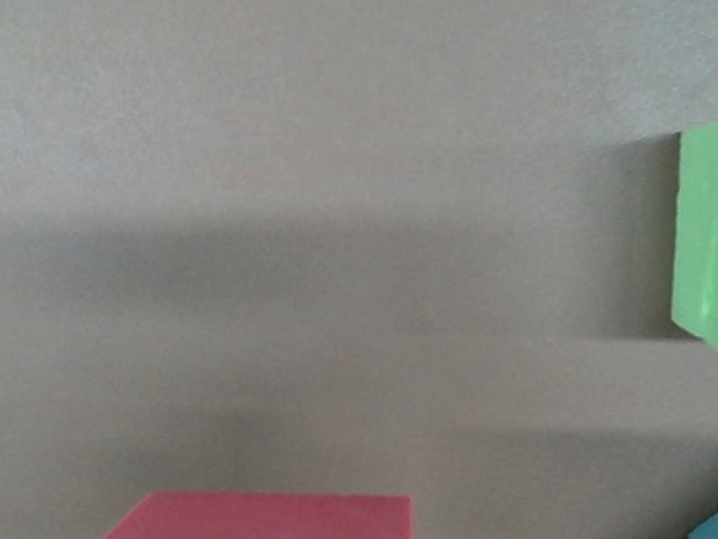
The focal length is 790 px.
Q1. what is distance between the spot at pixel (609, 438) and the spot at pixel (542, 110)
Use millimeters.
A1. 111

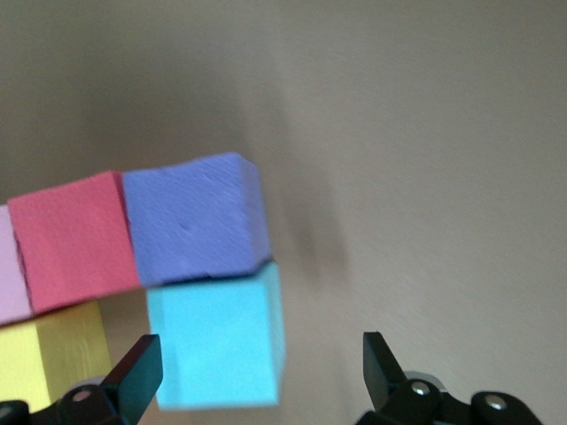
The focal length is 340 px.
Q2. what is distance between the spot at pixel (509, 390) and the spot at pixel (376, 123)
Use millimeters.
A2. 186

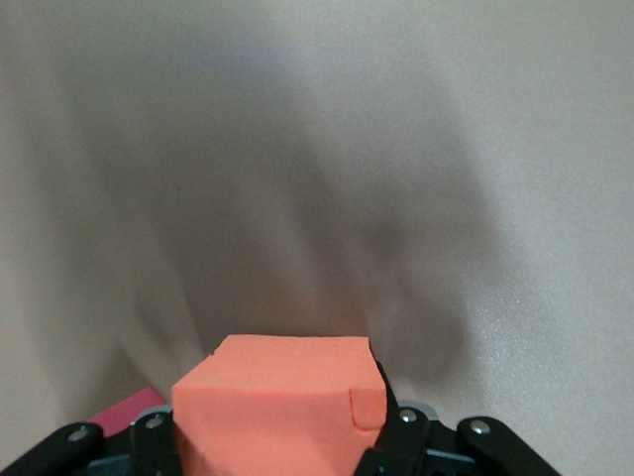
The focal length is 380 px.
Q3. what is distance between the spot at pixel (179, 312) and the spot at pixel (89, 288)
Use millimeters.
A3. 51

